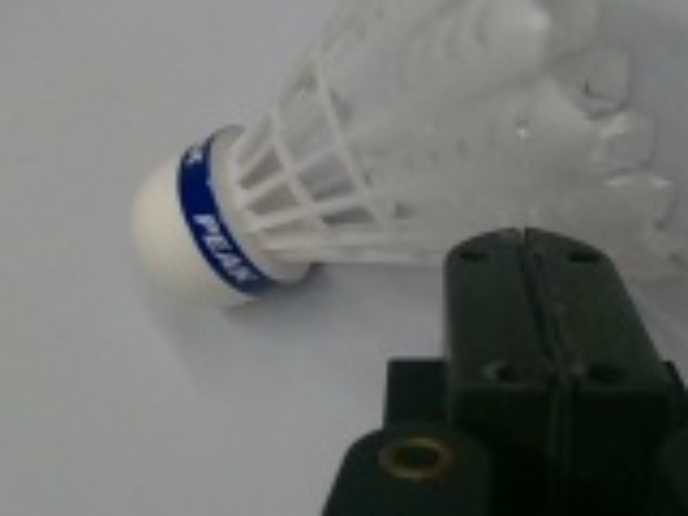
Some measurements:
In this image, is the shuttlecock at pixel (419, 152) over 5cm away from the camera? Yes
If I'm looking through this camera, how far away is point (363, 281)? 15.2cm
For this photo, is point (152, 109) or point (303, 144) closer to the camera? Point (303, 144)
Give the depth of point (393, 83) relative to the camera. 11.2cm
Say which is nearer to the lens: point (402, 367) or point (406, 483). Point (406, 483)
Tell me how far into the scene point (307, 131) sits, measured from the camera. 12.3cm
